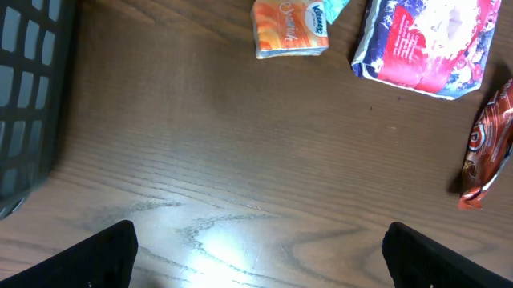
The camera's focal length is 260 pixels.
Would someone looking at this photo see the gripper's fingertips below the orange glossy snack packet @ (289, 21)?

yes

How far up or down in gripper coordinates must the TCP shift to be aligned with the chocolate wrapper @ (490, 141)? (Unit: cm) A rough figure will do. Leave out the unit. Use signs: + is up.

-7

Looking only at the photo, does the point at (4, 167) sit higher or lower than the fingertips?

higher

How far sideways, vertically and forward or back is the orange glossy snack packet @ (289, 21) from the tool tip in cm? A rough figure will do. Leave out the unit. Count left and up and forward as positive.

(-3, 7, 21)

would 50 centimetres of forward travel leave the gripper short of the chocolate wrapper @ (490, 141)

no

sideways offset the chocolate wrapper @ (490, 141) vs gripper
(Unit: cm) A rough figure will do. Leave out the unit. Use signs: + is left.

-29

